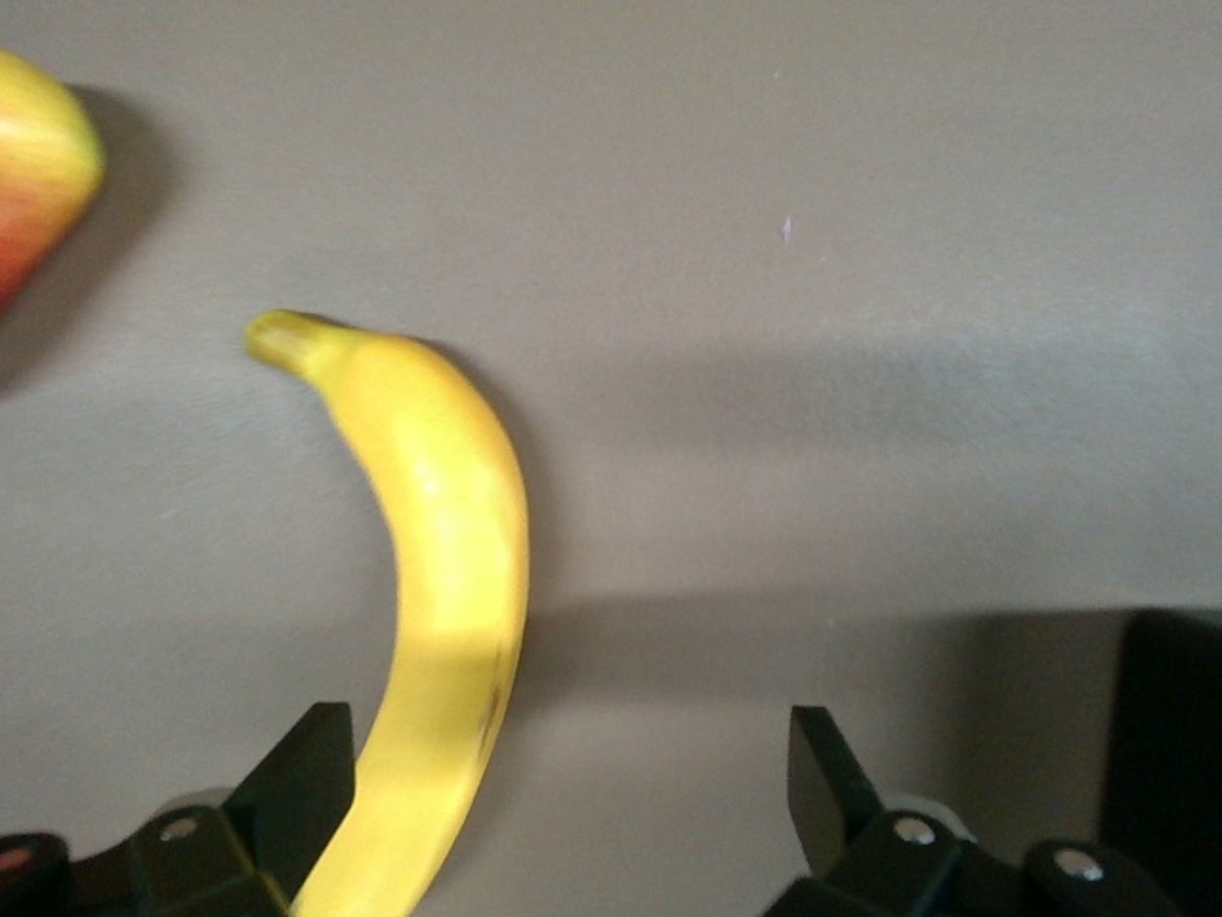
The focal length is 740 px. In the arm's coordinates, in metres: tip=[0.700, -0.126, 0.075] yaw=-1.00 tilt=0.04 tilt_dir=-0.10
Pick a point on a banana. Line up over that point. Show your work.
Banana: at (430, 444)
Where the gripper would land: (579, 647)
Offset right in the image: about -0.036 m
Offset up in the image: about 0.067 m
Image right, in the arm's axes = (cos(yaw), sin(yaw)) = (cos(-1.00), sin(-1.00)) = (0.540, -0.841)
Image up, in the arm's axes = (-sin(yaw), cos(yaw)) = (0.841, 0.540)
Move = offset right * image right + offset up * image up = -0.036 * (0.540, -0.841) + 0.067 * (0.841, 0.540) = (0.037, 0.066) m
Target = tip + move = (0.700, -0.126) + (0.037, 0.066) = (0.737, -0.060) m
Distance to move = sqrt(0.037^2 + 0.066^2) = 0.076 m
Lined up to begin with (within 0.02 m)? 0.076 >= 0.02, so no
